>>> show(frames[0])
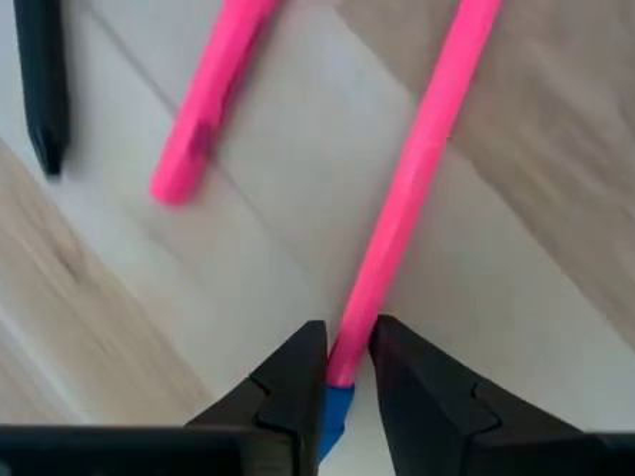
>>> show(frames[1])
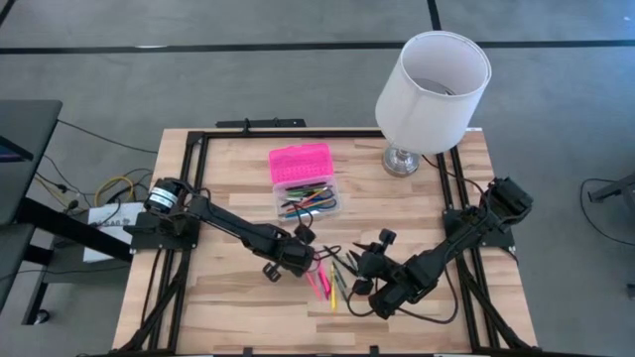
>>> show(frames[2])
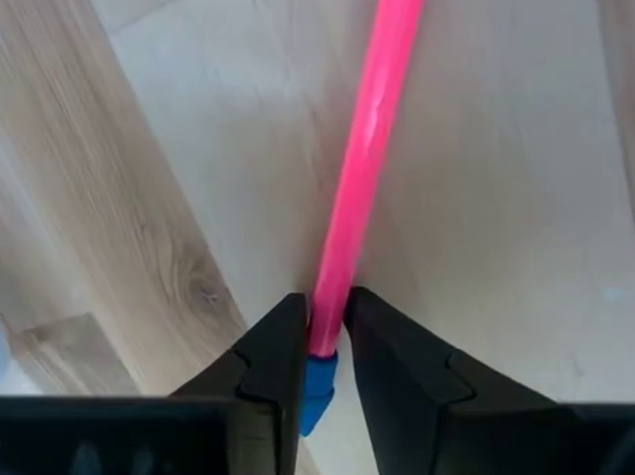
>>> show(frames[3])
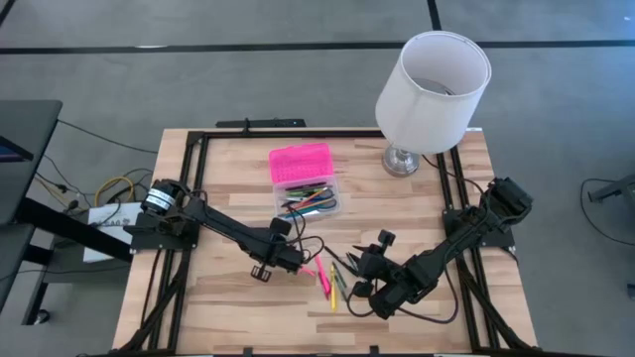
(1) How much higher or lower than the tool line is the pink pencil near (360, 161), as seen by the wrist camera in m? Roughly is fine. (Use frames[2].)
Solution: up by 0.04
